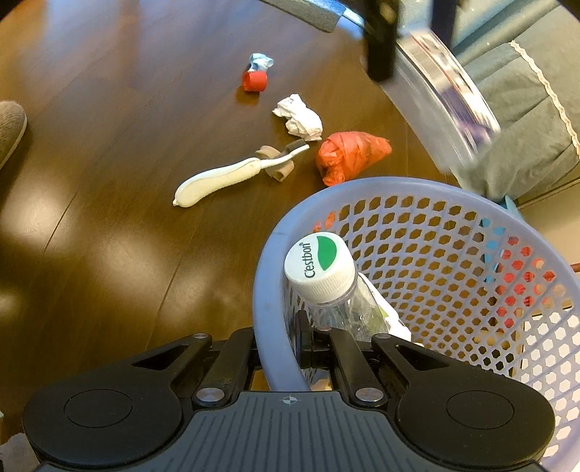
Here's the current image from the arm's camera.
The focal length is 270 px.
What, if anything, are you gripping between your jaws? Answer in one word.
Nothing
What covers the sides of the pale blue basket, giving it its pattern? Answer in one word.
Holes
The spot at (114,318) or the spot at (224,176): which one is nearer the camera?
The spot at (114,318)
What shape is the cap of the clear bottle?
Round and cylindrical
